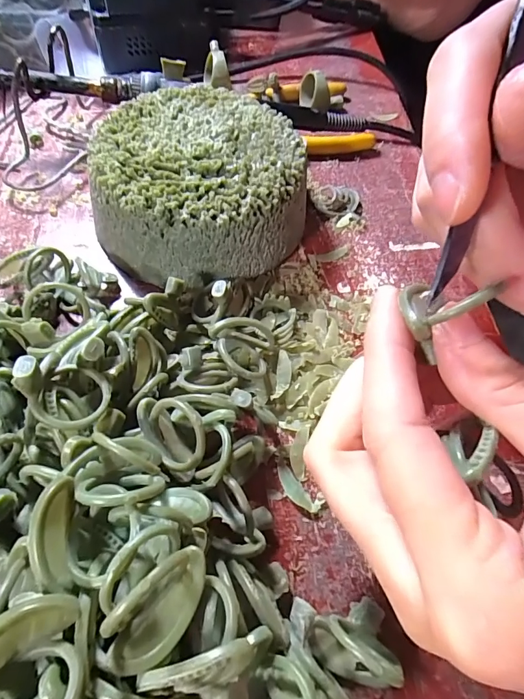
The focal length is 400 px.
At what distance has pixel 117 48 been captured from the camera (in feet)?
0.842

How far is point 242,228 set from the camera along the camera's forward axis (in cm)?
17.0

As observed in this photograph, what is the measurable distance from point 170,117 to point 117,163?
0.041 m

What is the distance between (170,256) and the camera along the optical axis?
0.175 metres

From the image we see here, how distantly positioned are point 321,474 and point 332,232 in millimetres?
147

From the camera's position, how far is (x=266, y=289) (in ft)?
0.632

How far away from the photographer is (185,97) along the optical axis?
194mm

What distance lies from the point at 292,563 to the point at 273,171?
0.155 meters

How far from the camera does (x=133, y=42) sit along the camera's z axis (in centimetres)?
25.6

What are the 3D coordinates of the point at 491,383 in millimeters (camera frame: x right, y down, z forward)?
(56, 8, 102)

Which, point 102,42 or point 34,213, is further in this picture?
point 102,42

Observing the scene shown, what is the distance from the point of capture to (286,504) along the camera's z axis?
0.491 ft

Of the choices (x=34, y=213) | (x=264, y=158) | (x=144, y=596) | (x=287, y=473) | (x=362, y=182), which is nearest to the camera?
(x=144, y=596)

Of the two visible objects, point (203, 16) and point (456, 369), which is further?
point (203, 16)

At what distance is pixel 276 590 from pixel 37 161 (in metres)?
0.253

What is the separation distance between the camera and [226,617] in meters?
0.099

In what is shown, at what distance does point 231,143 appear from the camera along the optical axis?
17.9 centimetres

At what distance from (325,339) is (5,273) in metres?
0.147

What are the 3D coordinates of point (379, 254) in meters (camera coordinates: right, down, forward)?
(0.062, -0.051, 0.216)

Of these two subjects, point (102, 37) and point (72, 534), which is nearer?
point (72, 534)

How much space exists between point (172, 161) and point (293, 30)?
254 mm

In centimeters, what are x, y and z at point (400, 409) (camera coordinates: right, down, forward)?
(3.2, 1.4, 9.7)

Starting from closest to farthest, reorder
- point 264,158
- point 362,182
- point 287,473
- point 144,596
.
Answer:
point 144,596
point 287,473
point 264,158
point 362,182
